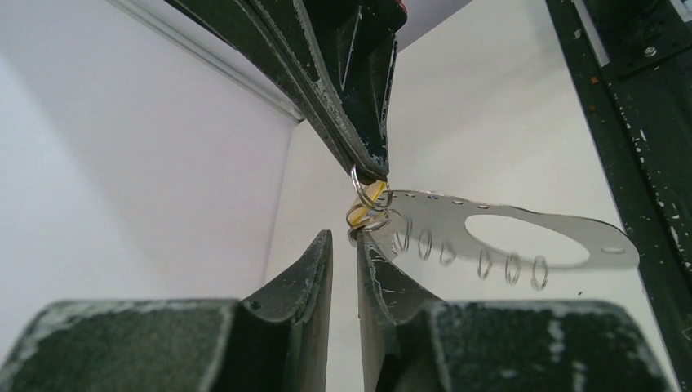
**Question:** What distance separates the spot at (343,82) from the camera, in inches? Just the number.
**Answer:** 5.6

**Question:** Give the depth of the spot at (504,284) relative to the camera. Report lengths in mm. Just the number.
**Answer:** 429

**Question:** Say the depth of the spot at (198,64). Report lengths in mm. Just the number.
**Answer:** 903

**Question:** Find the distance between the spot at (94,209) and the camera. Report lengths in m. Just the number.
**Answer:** 0.644

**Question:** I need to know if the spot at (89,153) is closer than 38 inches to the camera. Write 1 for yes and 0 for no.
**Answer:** 1

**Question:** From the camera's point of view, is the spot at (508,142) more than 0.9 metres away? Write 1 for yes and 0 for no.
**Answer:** 0

